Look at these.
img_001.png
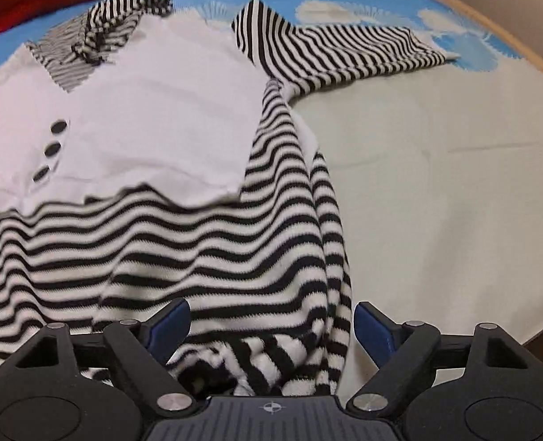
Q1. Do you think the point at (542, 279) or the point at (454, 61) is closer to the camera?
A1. the point at (542, 279)

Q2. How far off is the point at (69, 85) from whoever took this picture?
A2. about 14 inches

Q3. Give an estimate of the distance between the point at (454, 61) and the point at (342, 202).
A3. about 17 inches

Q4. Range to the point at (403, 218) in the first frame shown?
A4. about 10 inches

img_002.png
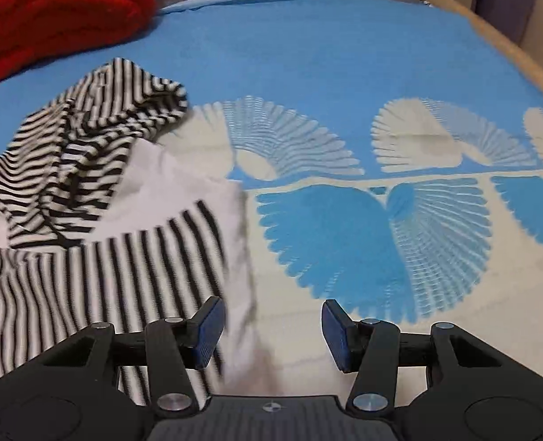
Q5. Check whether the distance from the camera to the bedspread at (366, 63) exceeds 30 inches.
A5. no

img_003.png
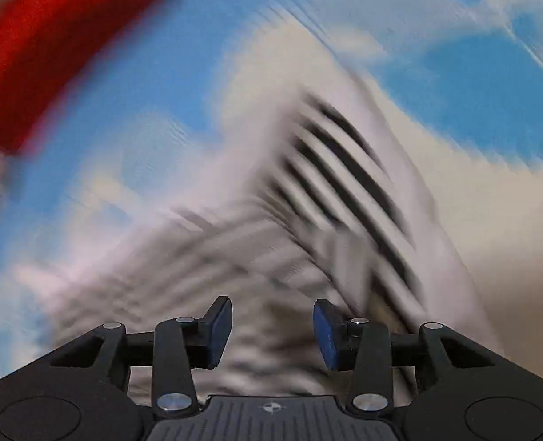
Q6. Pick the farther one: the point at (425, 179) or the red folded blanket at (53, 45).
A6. the red folded blanket at (53, 45)

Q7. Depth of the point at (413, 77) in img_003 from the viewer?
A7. about 9 inches

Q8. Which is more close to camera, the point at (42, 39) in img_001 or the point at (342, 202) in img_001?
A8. the point at (342, 202) in img_001

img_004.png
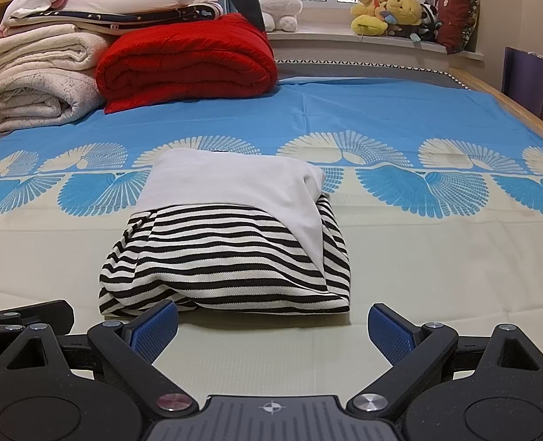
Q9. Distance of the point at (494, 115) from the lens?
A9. about 33 inches

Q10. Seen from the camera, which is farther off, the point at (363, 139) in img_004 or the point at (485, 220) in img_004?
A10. the point at (363, 139) in img_004

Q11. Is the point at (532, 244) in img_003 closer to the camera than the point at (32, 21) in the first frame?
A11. yes

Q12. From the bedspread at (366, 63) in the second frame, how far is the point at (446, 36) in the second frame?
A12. about 12 inches

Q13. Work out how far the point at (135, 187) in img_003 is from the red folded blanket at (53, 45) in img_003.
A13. about 17 inches

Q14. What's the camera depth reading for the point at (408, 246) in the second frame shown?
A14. about 12 inches

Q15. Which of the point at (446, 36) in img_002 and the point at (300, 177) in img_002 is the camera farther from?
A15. the point at (446, 36) in img_002

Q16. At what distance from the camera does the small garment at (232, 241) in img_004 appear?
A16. about 13 inches

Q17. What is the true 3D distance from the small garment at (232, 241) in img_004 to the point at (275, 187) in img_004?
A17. about 4 inches

